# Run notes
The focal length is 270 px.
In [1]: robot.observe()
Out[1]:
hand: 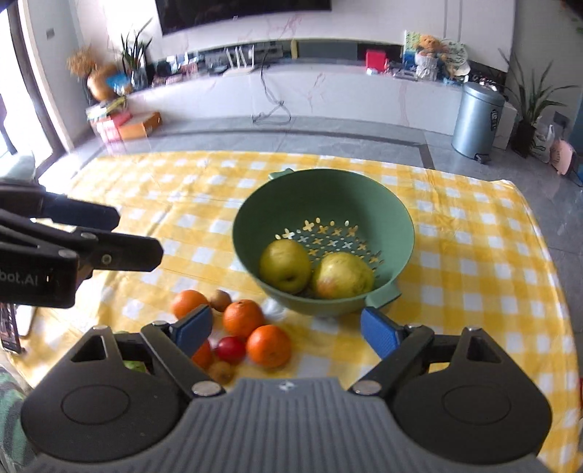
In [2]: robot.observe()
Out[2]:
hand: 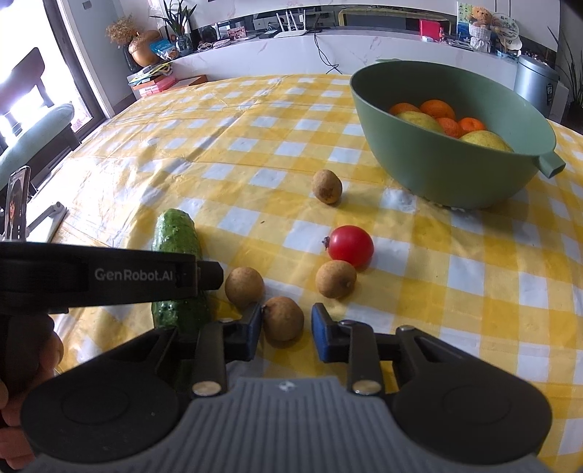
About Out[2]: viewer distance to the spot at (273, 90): 42.3cm
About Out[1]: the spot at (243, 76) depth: 147.2cm
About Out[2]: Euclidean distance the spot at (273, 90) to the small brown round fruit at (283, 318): 42.2cm
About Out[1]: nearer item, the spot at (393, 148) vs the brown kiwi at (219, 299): the brown kiwi at (219, 299)
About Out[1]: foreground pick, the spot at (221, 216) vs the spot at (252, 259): the spot at (252, 259)
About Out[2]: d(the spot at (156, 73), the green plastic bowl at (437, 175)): 227.1cm
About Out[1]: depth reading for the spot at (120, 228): 44.1cm
